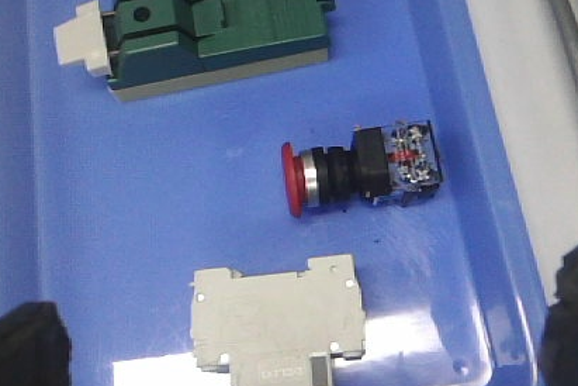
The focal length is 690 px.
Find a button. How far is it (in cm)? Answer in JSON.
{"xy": [366, 166], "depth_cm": 32.8}
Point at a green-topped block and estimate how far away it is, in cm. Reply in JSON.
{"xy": [215, 24], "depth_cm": 35.5}
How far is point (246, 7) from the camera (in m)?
0.357
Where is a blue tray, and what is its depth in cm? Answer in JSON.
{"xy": [38, 243], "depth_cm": 35.7}
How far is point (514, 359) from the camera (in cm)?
30.9
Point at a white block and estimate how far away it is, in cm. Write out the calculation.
Position in the image: (277, 338)
Opposite edges: (192, 352), (364, 334)
Apparent span = √((364 − 192)² + (352 − 334)²) = 173 px
Physical span ≈ 7.5 cm
Depth = focal length × physical span ÷ apparent span = 690 × 7.5 ÷ 173 = 29.9 cm
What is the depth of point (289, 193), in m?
0.333
